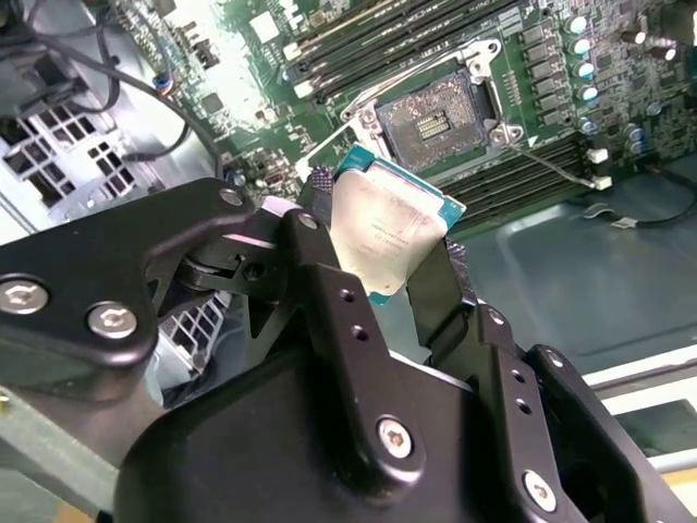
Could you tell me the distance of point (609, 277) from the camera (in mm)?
241

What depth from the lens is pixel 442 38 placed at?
0.246m

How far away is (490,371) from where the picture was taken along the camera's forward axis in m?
0.094

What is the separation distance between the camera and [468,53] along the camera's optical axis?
25.2cm

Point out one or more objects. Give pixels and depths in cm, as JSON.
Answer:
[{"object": "socket", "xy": [431, 114], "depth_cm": 27.2}, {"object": "cpu", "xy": [383, 238], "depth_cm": 14.8}]

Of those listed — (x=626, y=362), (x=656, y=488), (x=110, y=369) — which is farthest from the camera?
(x=626, y=362)

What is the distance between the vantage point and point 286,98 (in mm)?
271

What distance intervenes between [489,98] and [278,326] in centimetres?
23.1

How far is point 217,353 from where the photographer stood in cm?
35.6

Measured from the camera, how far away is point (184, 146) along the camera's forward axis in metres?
0.305

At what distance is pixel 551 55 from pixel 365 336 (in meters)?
0.246

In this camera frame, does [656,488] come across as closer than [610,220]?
Yes

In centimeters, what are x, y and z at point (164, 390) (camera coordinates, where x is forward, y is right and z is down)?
(30.3, -12.8, 9.3)

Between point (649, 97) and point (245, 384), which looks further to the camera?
point (649, 97)

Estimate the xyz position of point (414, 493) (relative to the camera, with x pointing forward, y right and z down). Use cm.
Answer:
(6.4, 1.0, 3.5)

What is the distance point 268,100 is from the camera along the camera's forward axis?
272 millimetres

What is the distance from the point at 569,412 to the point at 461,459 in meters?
0.040

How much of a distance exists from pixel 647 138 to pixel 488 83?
11.4 cm
